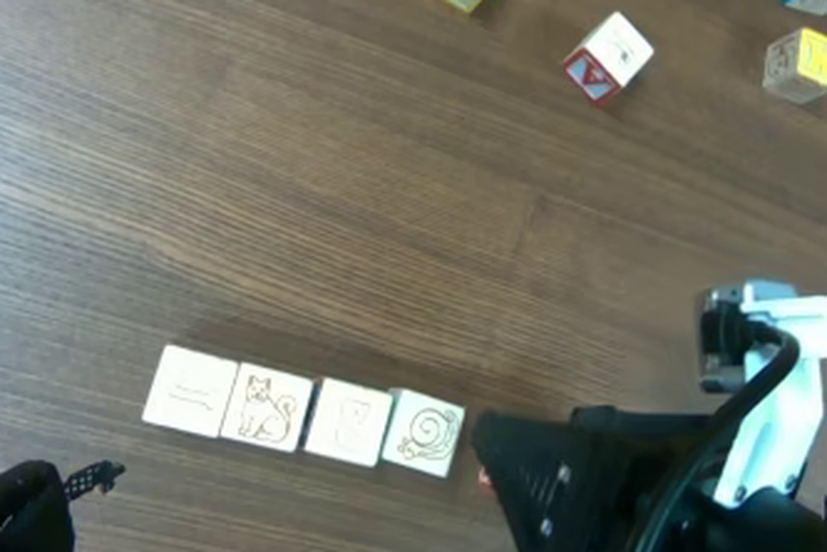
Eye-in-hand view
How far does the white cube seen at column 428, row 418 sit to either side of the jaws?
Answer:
Left by 1.6 centimeters
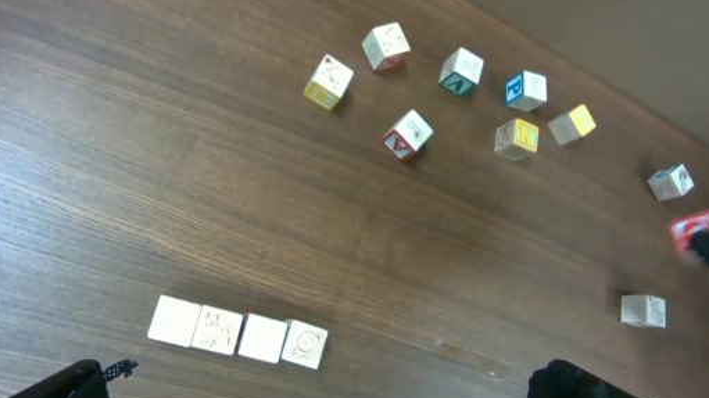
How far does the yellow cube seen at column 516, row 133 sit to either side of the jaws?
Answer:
Right by 18.9 centimeters
